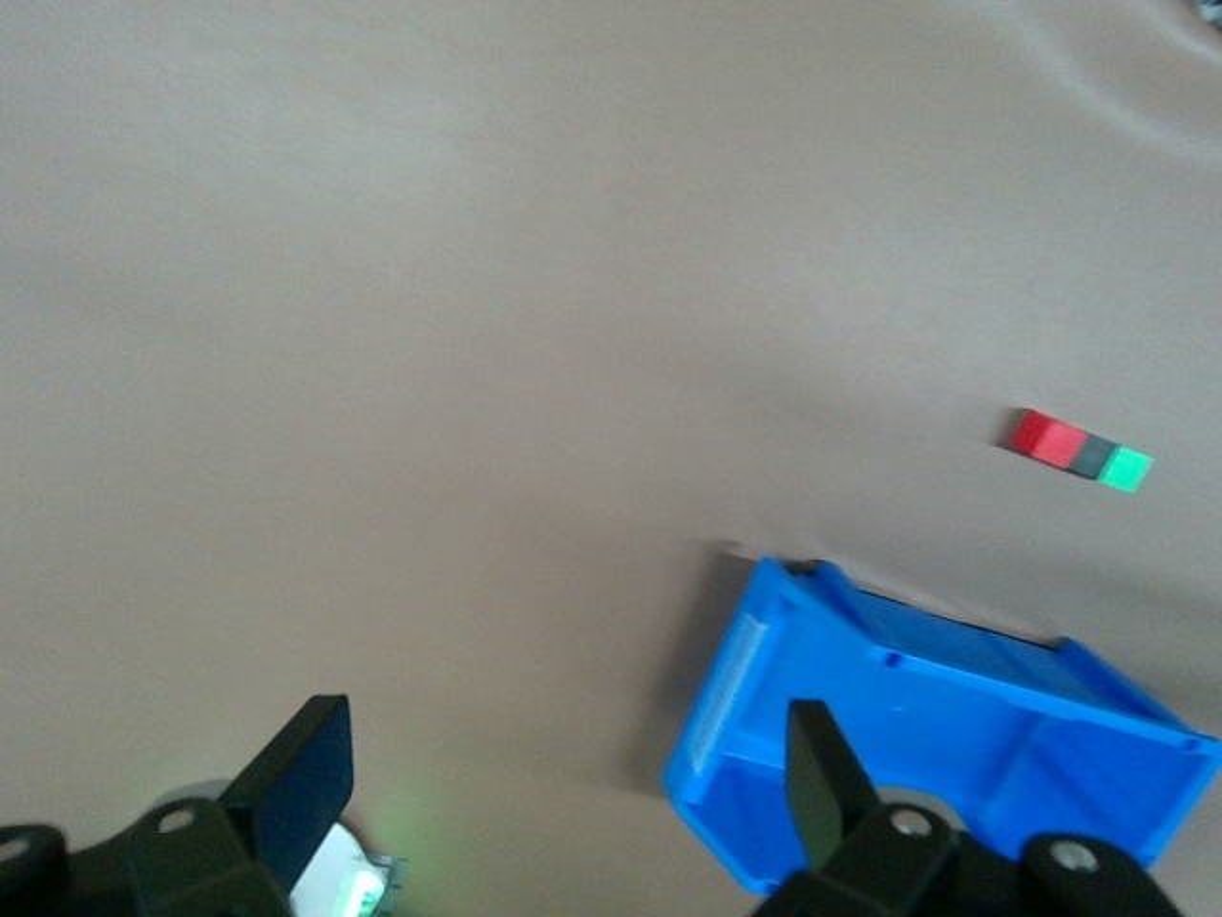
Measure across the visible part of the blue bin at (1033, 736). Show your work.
True size: about 38.9 cm
Edges: (699, 698), (1164, 846)
Apparent size = sqrt((1164 - 699)^2 + (846 - 698)^2) = 488 px
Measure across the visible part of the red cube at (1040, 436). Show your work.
True size: about 5.0 cm
Edges: (1018, 427), (1077, 452)
Apparent size = sqrt((1077 - 1018)^2 + (452 - 427)^2) = 64 px
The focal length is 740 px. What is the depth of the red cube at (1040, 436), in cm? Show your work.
Depth = focal length * true size / apparent size = 740 * 5.0 / 64 = 57.8 cm
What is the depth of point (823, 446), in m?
0.621
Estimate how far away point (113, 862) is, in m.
0.102
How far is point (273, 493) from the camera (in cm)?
61.1
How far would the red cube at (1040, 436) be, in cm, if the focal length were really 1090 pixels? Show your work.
Depth = focal length * true size / apparent size = 1090 * 5.0 / 64 = 85.2 cm
